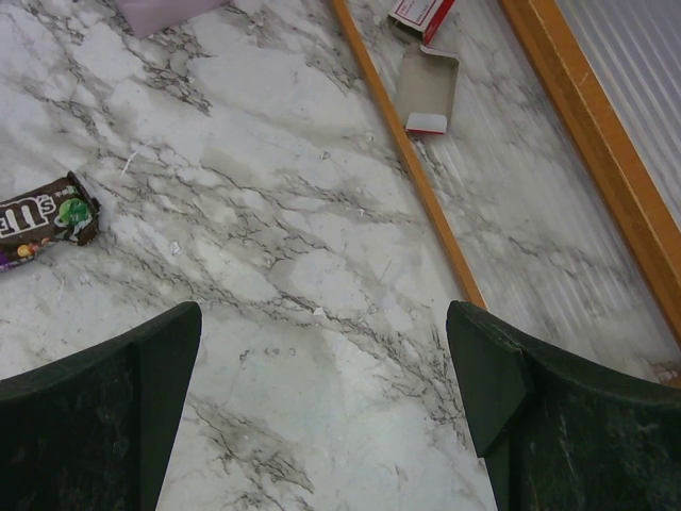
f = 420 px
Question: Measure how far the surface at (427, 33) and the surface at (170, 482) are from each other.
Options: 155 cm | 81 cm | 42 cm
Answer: 42 cm

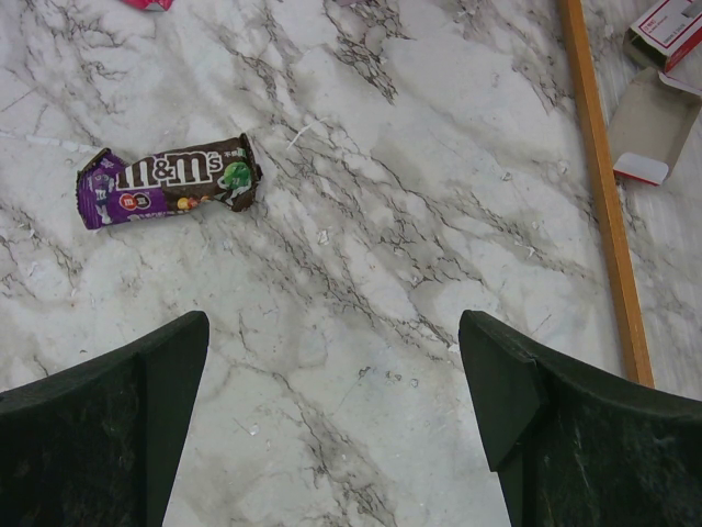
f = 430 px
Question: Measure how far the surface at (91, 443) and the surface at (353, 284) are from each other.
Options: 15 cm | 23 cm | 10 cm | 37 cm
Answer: 23 cm

